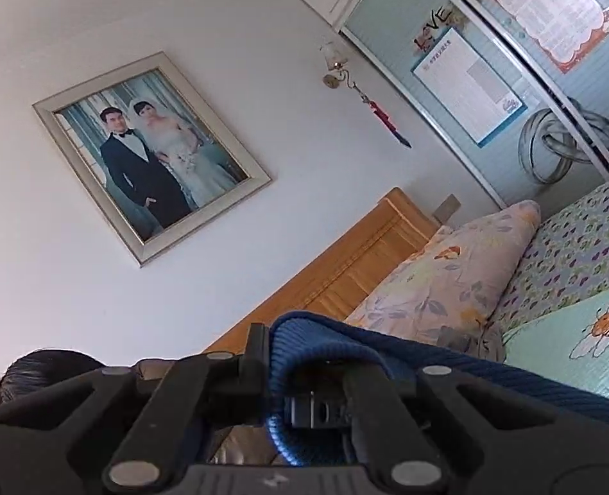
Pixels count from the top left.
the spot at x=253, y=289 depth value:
191.5 centimeters
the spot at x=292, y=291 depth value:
181.2 centimeters
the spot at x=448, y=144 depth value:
281.7 centimeters
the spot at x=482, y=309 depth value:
139.4 centimeters
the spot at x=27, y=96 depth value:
174.1 centimeters
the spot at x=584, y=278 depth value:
107.4 centimeters
